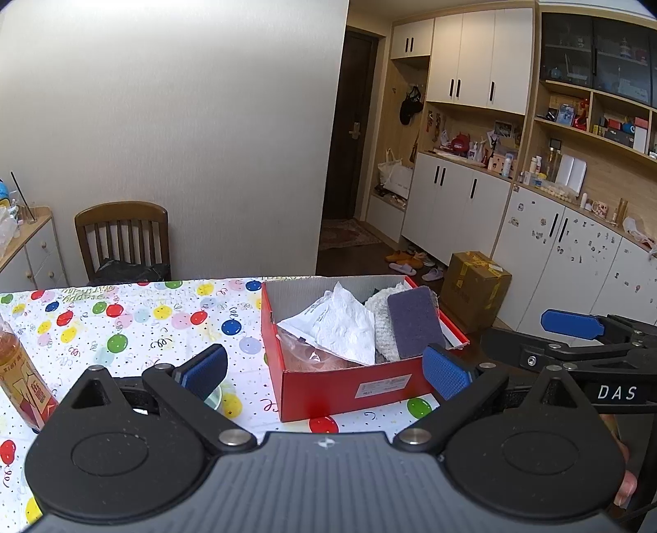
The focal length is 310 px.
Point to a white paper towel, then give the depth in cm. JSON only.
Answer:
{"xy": [345, 328], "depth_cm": 42.1}

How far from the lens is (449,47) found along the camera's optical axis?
5.882 ft

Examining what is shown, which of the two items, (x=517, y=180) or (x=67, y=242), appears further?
(x=517, y=180)

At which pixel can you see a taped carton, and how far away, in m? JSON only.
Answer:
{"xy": [476, 287], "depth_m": 1.702}

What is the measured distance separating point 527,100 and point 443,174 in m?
0.935

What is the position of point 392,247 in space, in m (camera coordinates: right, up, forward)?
(0.648, 0.254, 2.911)

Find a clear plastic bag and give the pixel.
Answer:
(304,355)

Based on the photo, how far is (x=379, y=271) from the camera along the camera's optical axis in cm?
247.4

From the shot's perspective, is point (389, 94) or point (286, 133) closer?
point (286, 133)

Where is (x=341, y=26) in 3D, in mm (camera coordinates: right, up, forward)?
(70, 1100, 1039)

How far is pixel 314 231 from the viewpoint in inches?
59.44

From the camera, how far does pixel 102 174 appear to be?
37.62 inches

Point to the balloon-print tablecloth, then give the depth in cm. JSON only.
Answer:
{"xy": [136, 324], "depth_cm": 50.5}

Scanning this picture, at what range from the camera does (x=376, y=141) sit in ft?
9.511

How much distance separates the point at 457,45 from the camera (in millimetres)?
1716

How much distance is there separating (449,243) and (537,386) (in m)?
2.352

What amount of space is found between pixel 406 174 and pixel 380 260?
86.7cm

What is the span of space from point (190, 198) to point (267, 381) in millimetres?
999

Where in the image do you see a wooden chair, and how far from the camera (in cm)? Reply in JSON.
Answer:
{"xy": [123, 242], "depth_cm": 111.4}

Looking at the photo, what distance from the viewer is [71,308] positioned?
0.494 meters

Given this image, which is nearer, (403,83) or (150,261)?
(150,261)

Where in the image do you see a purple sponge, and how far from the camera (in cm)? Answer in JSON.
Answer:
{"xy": [413, 322], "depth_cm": 43.2}

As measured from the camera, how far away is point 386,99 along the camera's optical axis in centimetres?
269.4
